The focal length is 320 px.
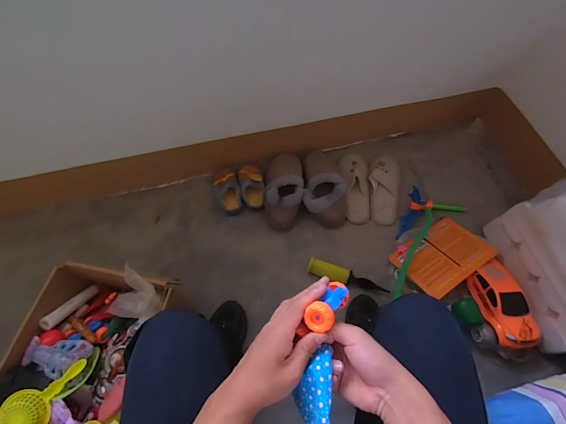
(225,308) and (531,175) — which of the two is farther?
(531,175)

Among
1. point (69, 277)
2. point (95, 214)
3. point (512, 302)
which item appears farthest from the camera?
point (95, 214)

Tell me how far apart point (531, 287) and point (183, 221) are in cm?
100.6

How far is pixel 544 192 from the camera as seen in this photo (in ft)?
2.551

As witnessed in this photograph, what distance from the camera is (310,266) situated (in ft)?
3.019

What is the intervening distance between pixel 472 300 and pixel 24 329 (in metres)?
1.031

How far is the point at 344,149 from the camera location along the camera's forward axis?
1.154 metres

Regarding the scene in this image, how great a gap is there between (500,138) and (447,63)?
0.340 meters

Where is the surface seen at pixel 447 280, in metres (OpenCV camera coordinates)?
(0.455, 0.189, 0.875)

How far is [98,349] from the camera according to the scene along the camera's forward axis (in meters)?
0.665

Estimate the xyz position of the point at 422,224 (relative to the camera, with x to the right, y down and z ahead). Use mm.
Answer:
(431, 38, 976)

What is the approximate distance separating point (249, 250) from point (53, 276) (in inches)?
19.23

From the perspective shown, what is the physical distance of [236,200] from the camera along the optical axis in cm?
100.3

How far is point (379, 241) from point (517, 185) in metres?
0.516

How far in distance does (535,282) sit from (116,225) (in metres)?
1.206

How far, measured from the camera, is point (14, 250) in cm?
97.0

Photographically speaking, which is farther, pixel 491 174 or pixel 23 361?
pixel 491 174

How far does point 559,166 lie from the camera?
949 mm

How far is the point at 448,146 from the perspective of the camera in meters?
1.172

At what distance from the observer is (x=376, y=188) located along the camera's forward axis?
104.3 cm

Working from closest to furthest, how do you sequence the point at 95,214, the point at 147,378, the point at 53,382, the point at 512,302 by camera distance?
1. the point at 147,378
2. the point at 53,382
3. the point at 512,302
4. the point at 95,214

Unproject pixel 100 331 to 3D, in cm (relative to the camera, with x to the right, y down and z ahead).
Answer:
(-39.7, 26.0, 68.9)

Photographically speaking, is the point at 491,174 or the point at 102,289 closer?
the point at 102,289
